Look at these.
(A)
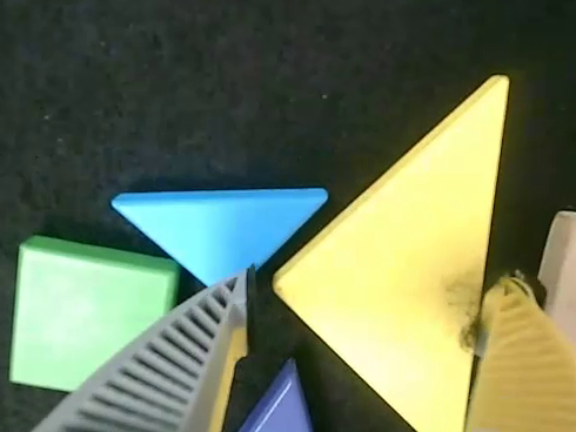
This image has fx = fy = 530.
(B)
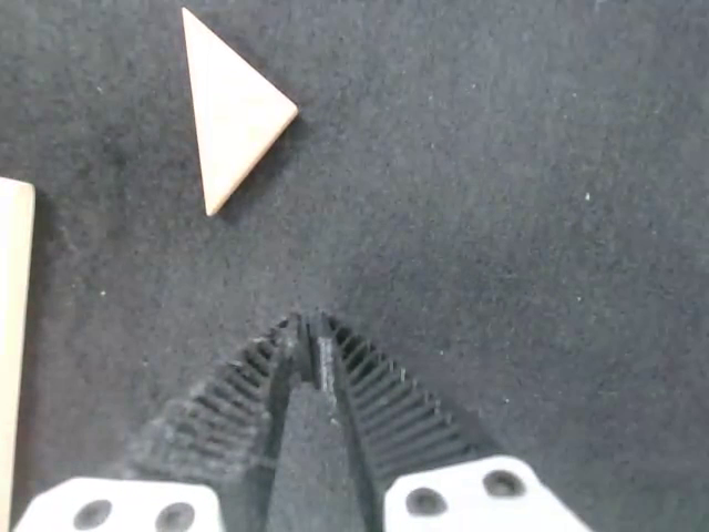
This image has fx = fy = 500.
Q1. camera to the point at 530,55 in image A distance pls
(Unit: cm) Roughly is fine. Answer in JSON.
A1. {"result_cm": 11}

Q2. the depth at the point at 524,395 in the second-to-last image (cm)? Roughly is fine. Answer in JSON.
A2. {"result_cm": 9}

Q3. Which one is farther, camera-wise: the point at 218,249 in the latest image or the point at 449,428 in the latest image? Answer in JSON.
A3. {"result": "point at 218,249 in the latest image"}

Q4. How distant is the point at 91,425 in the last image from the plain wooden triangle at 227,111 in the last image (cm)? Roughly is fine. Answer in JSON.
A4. {"result_cm": 9}

